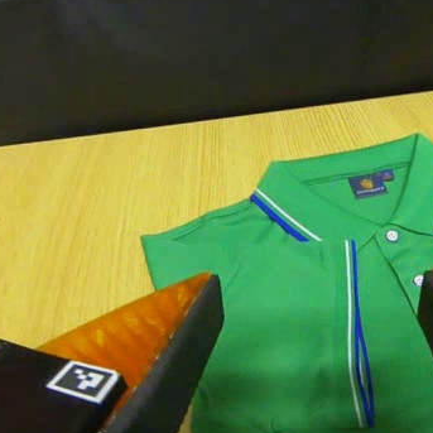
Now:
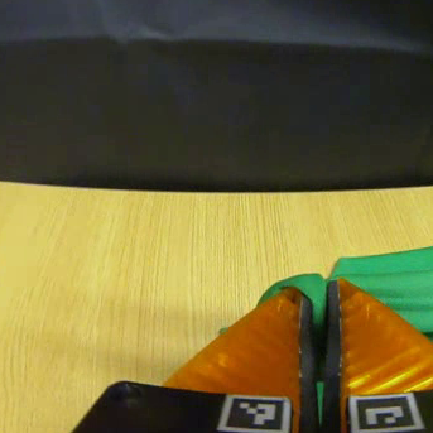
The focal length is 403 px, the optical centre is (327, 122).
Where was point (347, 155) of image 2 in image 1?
[283, 73]
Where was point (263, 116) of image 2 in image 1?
[189, 41]
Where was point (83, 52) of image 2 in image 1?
[28, 8]
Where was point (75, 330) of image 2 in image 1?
[19, 252]
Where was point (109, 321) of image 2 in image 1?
[50, 240]
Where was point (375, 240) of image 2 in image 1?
[317, 146]
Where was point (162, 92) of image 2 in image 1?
[96, 32]
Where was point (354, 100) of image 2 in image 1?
[271, 12]
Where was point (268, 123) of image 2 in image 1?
[195, 47]
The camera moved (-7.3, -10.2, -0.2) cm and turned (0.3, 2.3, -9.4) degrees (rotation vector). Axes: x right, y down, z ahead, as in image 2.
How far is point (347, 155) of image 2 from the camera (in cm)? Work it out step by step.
In image 1: (283, 73)
Lens distortion: too large to triangulate
Depth by eye ~ 41.0 cm
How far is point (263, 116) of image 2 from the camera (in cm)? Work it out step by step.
In image 1: (189, 41)
Lens distortion: too large to triangulate
Depth by eye ~ 36.1 cm
